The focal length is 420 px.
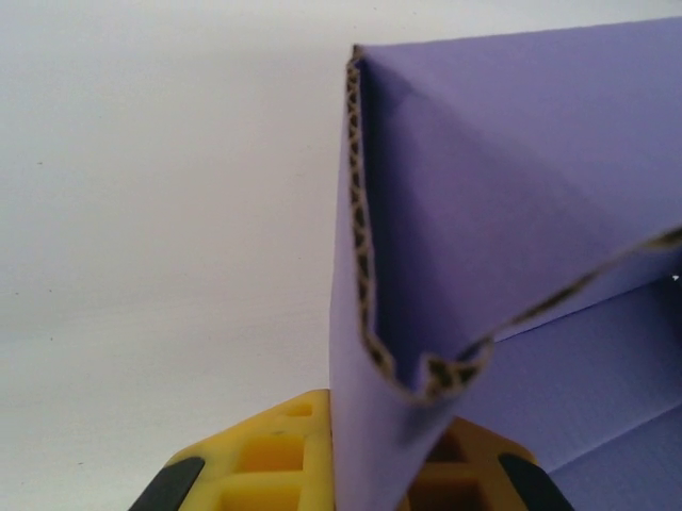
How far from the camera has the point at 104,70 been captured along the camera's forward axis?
0.285 meters

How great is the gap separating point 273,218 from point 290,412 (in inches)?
8.21

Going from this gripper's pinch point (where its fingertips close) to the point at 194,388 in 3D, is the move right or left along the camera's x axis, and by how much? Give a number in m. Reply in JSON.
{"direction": "left", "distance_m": 0.081}

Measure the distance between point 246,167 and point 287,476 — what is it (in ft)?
0.821

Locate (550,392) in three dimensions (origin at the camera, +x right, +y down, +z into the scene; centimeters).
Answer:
(12.8, 8.2, 24.9)

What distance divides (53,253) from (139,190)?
0.060m

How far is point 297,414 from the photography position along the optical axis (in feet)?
0.257

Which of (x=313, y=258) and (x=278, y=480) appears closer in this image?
(x=278, y=480)

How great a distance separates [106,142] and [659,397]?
0.393 meters

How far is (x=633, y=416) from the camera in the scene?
25.6cm

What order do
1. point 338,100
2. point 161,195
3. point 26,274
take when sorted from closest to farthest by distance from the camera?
point 26,274, point 161,195, point 338,100

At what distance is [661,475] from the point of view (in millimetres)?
248

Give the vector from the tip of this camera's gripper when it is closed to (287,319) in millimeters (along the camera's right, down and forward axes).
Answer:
(-33, 5, 162)

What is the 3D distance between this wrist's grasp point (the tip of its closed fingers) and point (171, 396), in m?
0.167

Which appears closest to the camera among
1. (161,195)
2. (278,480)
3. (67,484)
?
(278,480)

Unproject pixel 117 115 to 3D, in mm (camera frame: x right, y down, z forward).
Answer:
(-147, -93, 276)

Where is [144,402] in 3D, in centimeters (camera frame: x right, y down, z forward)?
(-10.3, 7.9, 22.1)

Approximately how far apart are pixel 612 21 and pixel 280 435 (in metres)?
0.571

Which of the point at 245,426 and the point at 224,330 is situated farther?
the point at 224,330

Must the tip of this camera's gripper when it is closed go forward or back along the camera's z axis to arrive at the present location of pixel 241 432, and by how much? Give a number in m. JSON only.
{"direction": "back", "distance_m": 0.022}

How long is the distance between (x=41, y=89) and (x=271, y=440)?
0.303 m

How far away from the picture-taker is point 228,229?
26.7cm

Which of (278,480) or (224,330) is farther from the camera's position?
(224,330)

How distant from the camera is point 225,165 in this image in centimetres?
28.2

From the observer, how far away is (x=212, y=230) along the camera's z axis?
26.4cm

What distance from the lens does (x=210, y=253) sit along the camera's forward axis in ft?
0.849

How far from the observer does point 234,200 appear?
10.83 inches
